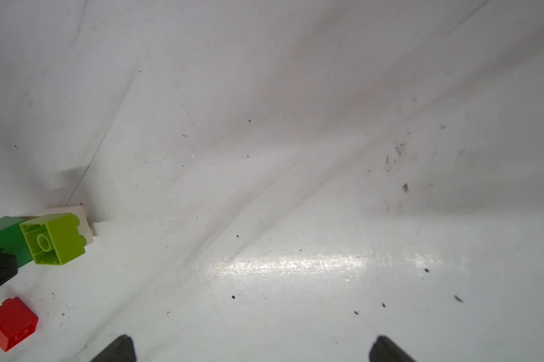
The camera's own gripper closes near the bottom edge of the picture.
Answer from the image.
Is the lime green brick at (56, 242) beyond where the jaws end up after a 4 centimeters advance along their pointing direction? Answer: Yep.
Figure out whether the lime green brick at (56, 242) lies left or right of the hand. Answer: Left, that's it.
